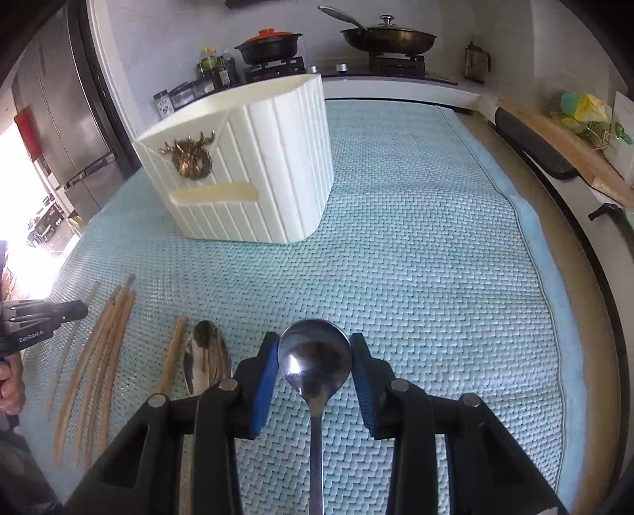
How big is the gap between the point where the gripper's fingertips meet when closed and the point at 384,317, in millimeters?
58

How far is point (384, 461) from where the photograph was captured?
10.4 cm

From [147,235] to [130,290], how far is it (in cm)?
9.2

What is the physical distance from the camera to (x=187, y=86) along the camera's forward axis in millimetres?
610

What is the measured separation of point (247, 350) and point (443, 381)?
132 millimetres

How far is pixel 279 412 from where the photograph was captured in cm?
13.2

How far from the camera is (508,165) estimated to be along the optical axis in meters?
0.262

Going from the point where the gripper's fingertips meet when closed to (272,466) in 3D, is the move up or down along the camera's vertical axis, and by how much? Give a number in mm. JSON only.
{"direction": "down", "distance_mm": 79}

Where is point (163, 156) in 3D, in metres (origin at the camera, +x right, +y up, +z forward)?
(-0.119, 0.094, 0.151)

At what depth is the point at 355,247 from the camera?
0.201 metres

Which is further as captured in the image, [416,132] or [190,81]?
[190,81]

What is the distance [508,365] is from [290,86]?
0.304 meters

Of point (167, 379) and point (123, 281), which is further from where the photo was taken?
point (123, 281)

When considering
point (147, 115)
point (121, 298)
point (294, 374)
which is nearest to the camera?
point (294, 374)

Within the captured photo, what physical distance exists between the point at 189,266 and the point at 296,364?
0.168 metres

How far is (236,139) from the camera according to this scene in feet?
0.434

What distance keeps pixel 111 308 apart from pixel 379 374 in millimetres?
280

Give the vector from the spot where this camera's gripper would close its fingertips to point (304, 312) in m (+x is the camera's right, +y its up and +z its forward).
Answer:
(-0.007, 0.009, 0.043)

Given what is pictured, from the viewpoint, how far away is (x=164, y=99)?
56.2 cm

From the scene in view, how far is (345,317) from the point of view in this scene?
6.53 inches

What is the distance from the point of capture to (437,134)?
1.087ft

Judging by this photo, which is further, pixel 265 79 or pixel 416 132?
pixel 265 79

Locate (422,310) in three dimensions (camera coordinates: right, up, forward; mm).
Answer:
(77, -26, 159)

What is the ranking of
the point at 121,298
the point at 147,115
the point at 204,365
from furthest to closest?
the point at 147,115, the point at 121,298, the point at 204,365

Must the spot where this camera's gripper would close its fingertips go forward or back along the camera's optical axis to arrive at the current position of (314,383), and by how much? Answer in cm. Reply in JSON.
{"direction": "back", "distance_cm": 2.6}

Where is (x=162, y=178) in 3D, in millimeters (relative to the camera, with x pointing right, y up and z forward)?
(-132, 84, 173)

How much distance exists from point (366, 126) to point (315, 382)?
0.419 m
